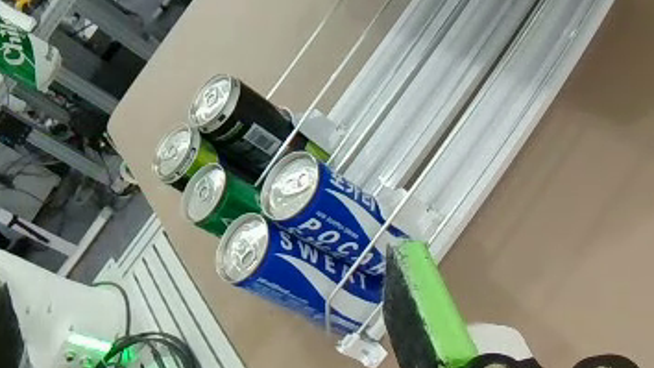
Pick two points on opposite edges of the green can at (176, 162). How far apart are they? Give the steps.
Real size ≈ 5.1 cm
Edge pixels: (160, 179), (202, 137)
Size in the image = √((202 - 160)² + (179 - 137)²) = 59 px
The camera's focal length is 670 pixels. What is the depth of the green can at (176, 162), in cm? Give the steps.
Distance = focal length · real size / size in the image = 670 · 5.1 / 59 = 57.9 cm
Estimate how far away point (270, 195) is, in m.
0.459
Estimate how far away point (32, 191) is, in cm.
336.6
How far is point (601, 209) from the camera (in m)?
0.415
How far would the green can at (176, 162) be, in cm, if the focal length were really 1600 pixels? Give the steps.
Distance = focal length · real size / size in the image = 1600 · 5.1 / 59 = 138.3 cm
